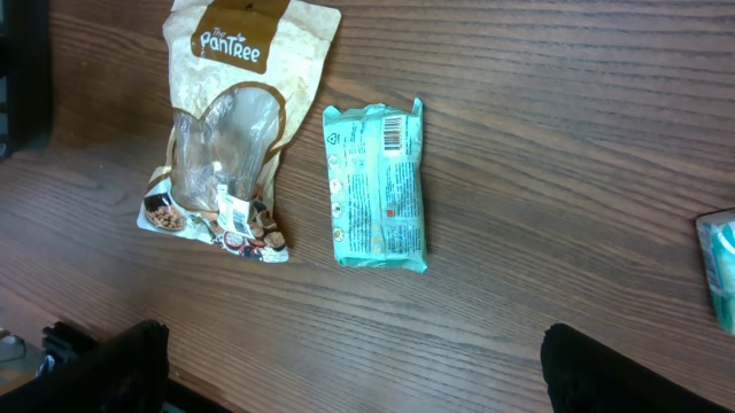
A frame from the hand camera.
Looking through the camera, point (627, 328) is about 26 centimeters away.
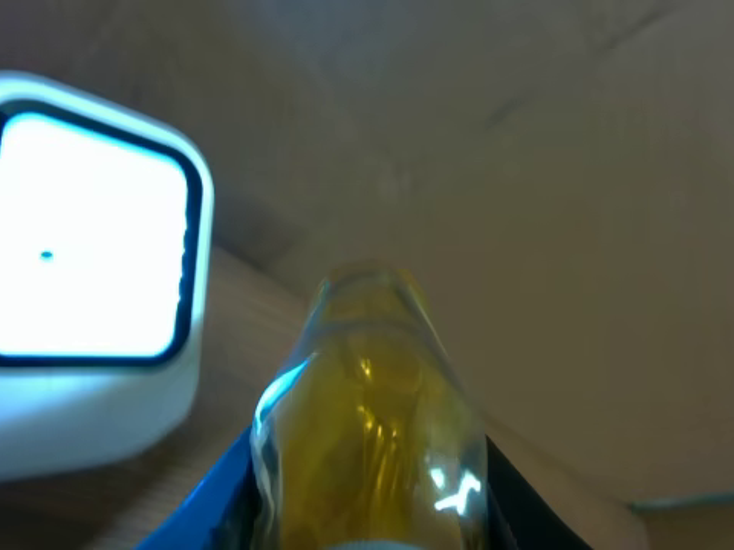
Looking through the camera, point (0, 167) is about 15 centimeters away.
